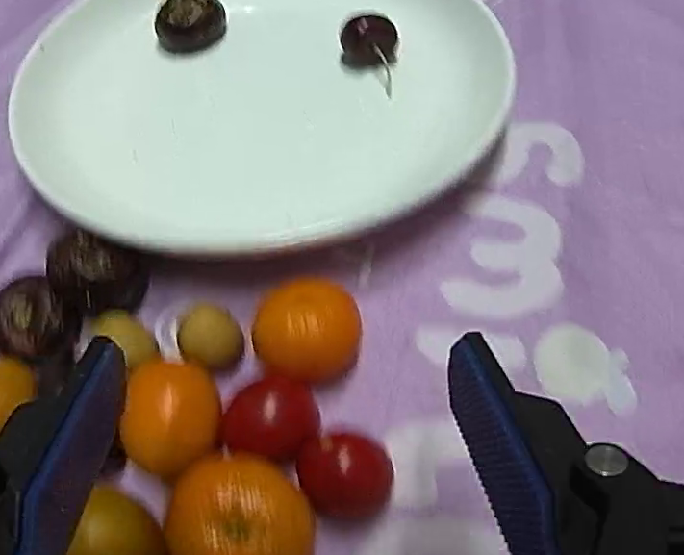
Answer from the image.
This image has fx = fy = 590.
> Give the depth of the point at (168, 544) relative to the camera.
approx. 159 millimetres
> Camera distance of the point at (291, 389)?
approx. 186 millimetres
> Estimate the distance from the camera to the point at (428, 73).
approx. 297 millimetres
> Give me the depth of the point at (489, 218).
approx. 252 millimetres
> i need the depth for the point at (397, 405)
approx. 208 millimetres
